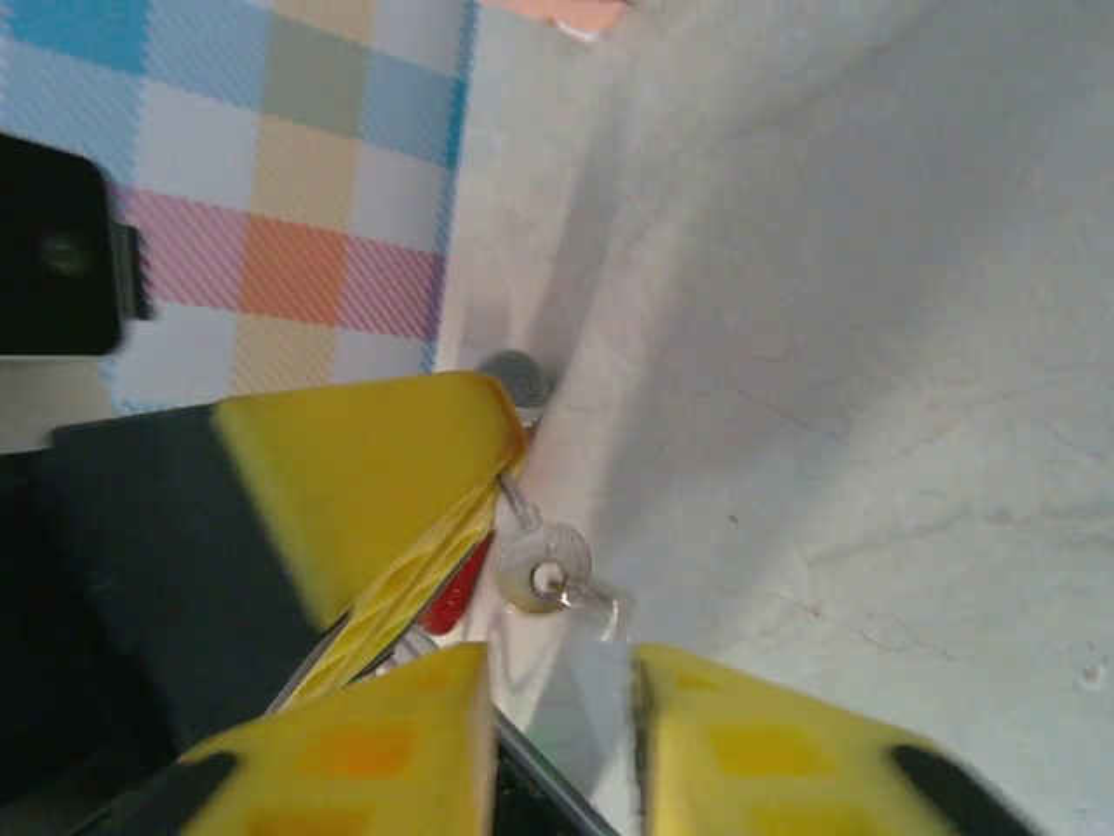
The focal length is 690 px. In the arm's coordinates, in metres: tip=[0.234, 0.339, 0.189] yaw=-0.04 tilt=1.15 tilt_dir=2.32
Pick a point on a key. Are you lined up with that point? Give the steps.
Key: at (543, 572)
Spot straight below the gripper: (1113, 628)
Gap right in the picture ≈ -0.011 m
Gap up in the picture ≈ 0.015 m
Picture right, in the arm's axes = (cos(yaw), sin(yaw)) = (cos(-0.04), sin(-0.04)) = (0.999, -0.040)
Picture up, in the arm's axes = (-sin(yaw), cos(yaw)) = (0.040, 0.999)
Move = gap right · picture right + gap up · picture up = -0.011 · (0.999, -0.040) + 0.015 · (0.040, 0.999) = (-0.010, 0.015) m
Target = tip + move = (0.234, 0.339) + (-0.010, 0.015) = (0.224, 0.354) m
Length of the move = √((-0.010)² + 0.015²) = 0.018 m
Lined up (within 0.02 m)? 0.018 < 0.02, so yes
